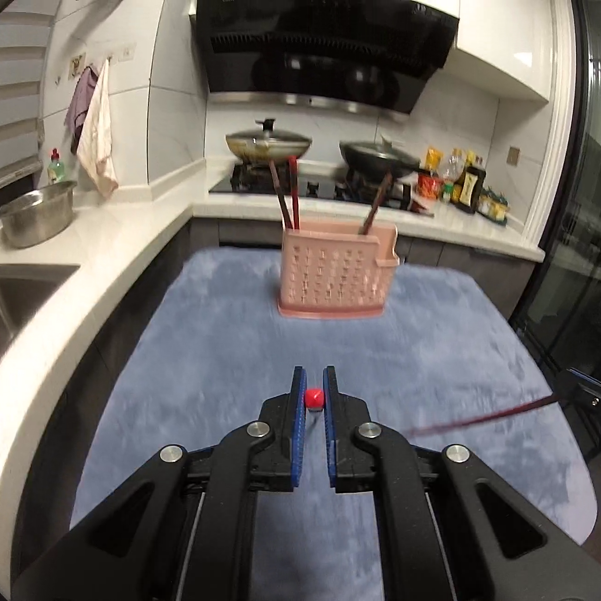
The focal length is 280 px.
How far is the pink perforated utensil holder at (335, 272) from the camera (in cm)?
44.6
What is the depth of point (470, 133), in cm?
112.9
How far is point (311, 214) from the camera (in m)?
0.766
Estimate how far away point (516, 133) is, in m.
0.939
